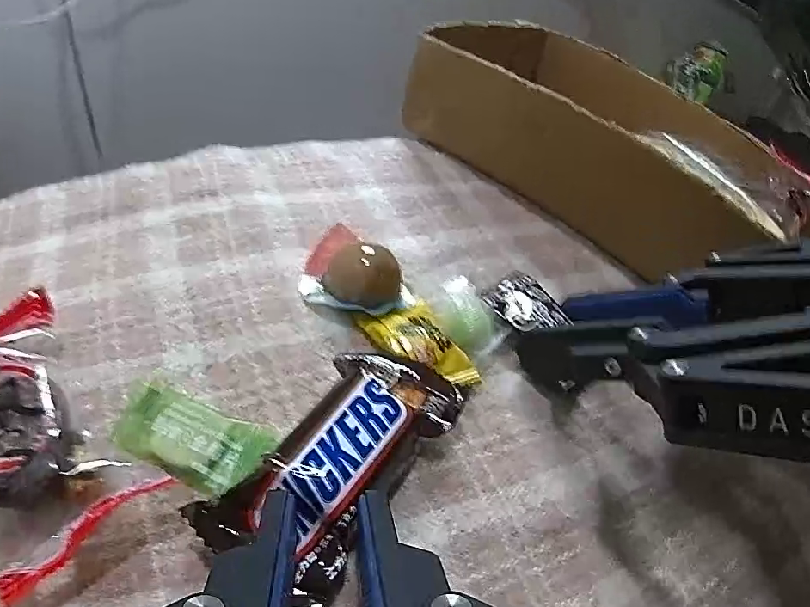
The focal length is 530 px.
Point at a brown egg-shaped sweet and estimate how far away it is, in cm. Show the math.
Pixel: (362, 273)
Opposite edges: (328, 265), (401, 283)
Span in the image = sqrt((401 - 328)^2 + (283 - 265)^2) = 75 px
Physical span ≈ 2.6 cm
Distance from the camera = focal length * physical span / span in the image = 530 * 2.6 / 75 = 18.4 cm
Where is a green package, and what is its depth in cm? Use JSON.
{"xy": [209, 449], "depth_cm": 14.3}
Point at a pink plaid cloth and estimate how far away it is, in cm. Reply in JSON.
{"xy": [171, 301], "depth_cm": 17.8}
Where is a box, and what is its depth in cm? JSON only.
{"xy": [549, 114], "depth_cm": 20.3}
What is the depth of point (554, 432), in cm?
16.0
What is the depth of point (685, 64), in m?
0.66
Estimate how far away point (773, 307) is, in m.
0.13
